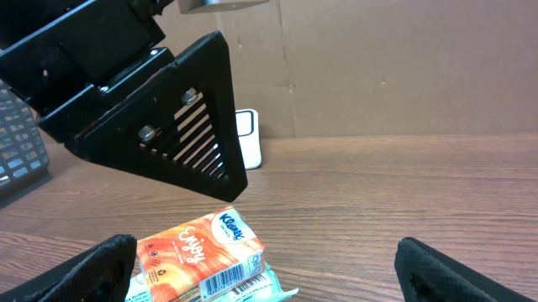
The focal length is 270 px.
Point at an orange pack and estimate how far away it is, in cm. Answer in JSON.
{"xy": [200, 257], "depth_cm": 17.6}
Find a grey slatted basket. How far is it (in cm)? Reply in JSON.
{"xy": [23, 153], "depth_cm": 57.6}
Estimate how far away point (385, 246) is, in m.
0.320
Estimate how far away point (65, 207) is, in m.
0.515
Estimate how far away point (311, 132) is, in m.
0.637
